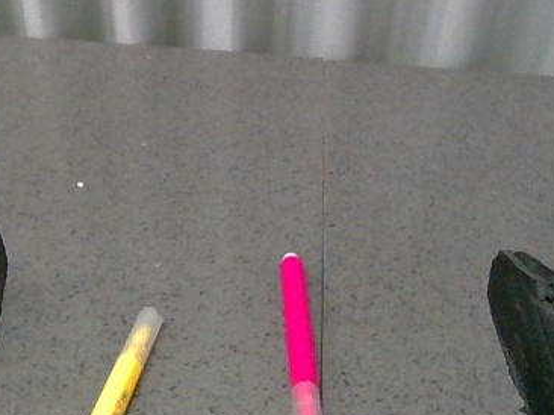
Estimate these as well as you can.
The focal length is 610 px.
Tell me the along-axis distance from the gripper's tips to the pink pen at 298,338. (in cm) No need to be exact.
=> 16
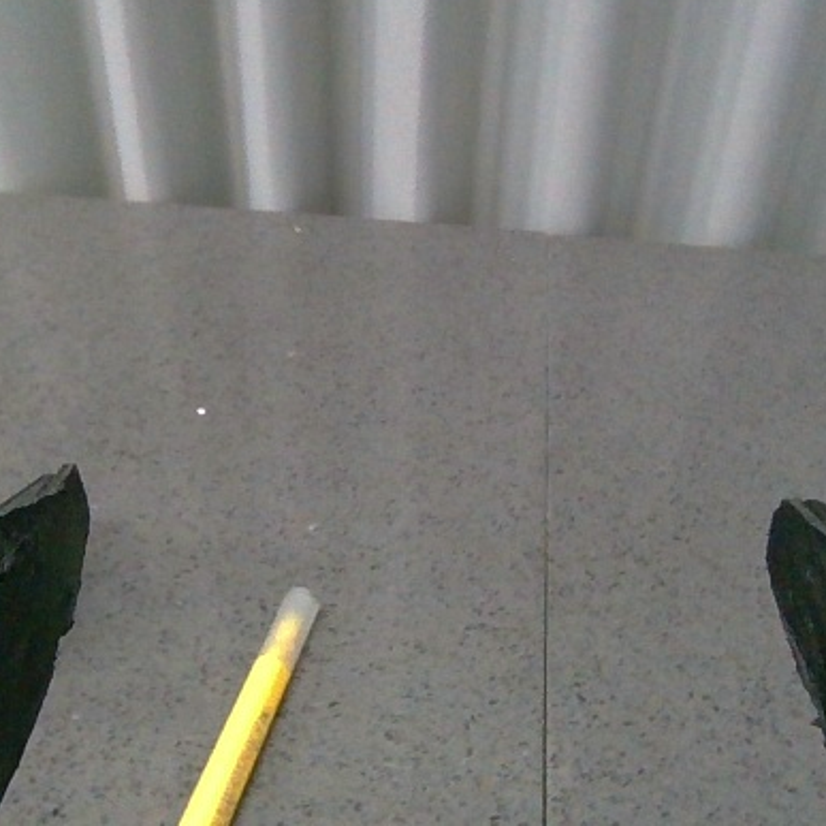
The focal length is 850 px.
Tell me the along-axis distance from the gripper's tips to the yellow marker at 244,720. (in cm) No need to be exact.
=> 12
